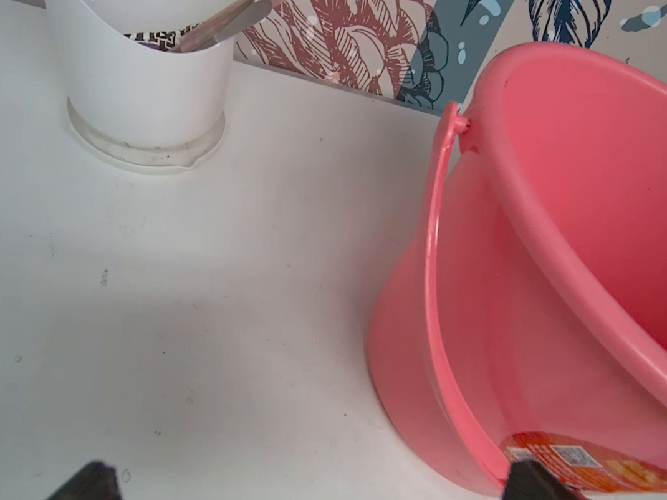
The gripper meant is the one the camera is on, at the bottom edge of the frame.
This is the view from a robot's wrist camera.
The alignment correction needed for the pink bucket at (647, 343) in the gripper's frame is 91 millimetres right and 12 millimetres up.
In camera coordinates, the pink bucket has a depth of 115 millimetres.
